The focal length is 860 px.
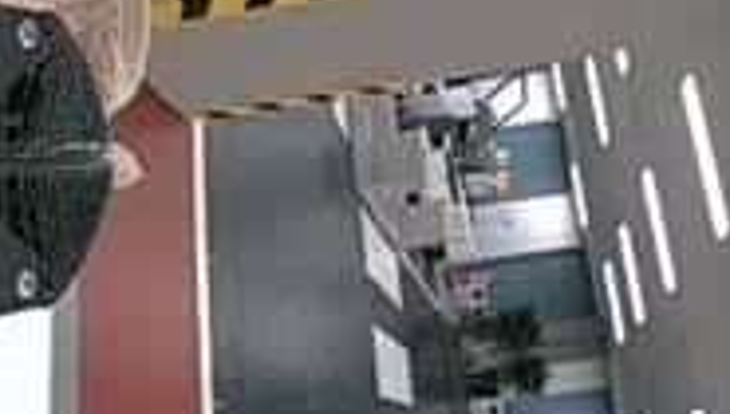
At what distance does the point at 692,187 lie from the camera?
691.0cm

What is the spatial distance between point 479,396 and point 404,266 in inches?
221.32

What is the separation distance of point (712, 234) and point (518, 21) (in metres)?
4.637

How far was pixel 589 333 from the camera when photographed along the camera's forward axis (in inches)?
538.48

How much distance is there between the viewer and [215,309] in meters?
3.224

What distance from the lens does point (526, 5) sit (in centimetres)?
250.5

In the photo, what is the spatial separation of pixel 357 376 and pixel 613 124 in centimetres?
536.7

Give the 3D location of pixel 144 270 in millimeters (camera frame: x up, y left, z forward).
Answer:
(-188, 666, 2639)

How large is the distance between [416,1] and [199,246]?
1268mm

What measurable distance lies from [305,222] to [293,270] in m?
0.501

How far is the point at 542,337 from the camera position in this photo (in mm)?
13827

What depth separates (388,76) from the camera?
113.25 inches

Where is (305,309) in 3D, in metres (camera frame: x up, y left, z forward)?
(-0.541, 0.310, 4.632)

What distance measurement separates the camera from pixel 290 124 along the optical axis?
4.900 metres

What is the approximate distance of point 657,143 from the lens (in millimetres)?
7953

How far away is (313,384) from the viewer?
4.545 m

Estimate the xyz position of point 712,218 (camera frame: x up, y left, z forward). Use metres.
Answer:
(-0.089, -2.661, 6.462)

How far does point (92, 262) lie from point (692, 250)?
20.046 ft
